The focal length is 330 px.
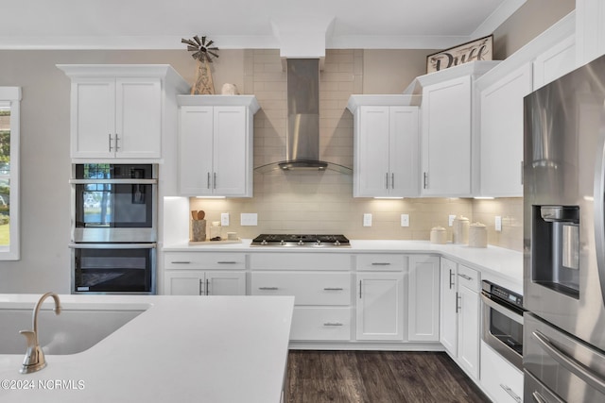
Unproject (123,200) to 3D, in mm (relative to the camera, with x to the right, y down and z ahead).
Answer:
(-1497, -8, 2750)

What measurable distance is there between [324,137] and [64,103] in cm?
268

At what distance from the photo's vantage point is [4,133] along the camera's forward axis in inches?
132

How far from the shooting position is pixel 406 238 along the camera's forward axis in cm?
340

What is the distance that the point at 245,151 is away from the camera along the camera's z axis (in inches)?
121

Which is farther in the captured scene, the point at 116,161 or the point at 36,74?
the point at 36,74

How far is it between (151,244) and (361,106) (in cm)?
224

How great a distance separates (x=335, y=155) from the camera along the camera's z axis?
11.3 feet

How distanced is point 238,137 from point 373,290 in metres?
1.83

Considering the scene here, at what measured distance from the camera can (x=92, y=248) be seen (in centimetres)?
274

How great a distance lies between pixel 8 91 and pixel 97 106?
4.55 ft

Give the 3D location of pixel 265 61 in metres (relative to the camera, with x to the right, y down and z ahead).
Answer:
(-0.39, -1.46, 3.44)

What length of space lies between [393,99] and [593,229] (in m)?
2.32

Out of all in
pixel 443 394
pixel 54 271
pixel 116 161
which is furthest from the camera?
pixel 54 271

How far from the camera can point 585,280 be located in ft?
3.38

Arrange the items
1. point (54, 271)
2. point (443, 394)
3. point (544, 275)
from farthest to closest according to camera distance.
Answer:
1. point (54, 271)
2. point (443, 394)
3. point (544, 275)

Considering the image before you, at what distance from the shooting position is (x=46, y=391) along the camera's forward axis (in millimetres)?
716

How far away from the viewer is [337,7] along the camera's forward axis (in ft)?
9.37

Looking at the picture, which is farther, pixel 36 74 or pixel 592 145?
pixel 36 74

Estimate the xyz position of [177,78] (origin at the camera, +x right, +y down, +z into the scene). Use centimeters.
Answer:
(-114, -112, 301)

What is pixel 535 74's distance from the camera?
2016 millimetres

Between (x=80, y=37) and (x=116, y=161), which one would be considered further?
(x=80, y=37)

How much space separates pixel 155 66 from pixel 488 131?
107 inches
